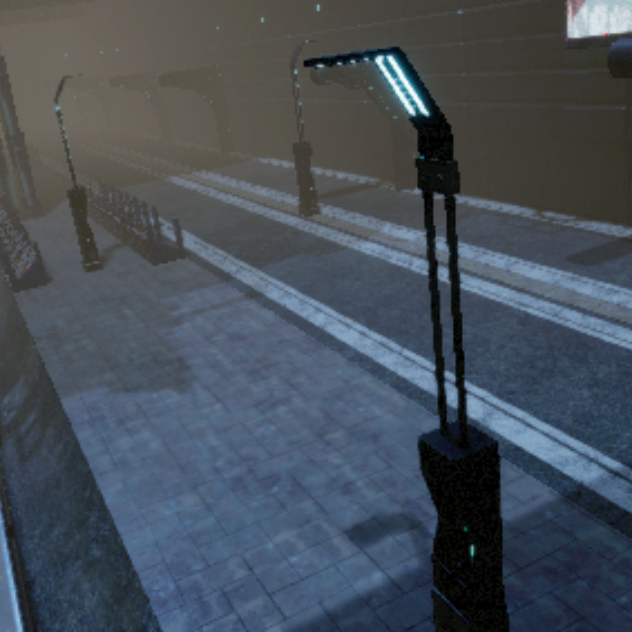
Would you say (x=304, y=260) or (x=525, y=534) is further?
(x=304, y=260)

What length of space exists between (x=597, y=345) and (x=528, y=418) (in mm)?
2874

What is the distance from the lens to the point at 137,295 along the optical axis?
1859cm

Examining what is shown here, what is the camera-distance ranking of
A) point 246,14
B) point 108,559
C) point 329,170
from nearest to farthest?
point 108,559
point 329,170
point 246,14

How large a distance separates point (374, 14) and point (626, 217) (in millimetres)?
12630

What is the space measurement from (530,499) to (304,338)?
21.3 ft

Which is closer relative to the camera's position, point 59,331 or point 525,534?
point 525,534

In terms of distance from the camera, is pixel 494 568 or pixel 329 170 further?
pixel 329 170

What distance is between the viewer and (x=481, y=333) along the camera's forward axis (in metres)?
13.9

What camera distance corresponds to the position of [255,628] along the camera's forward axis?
303 inches

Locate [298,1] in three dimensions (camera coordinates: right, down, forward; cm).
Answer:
(-85, -1384, 3068)

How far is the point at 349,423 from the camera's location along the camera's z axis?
1138 cm

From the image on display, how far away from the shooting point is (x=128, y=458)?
1111 cm

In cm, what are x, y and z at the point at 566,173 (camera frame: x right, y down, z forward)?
(702, -410, 2046)

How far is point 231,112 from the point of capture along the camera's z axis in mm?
40502

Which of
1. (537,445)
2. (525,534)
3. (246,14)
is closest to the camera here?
(525,534)

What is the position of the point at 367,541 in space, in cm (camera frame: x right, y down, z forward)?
(59, 269, 877)

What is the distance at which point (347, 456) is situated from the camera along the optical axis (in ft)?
34.5

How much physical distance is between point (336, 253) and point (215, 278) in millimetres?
3448

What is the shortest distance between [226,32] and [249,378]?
3031 cm

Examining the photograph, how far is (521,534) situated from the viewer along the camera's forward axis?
8.60 metres

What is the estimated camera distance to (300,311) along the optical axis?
635 inches

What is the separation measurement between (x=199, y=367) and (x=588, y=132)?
1227 centimetres
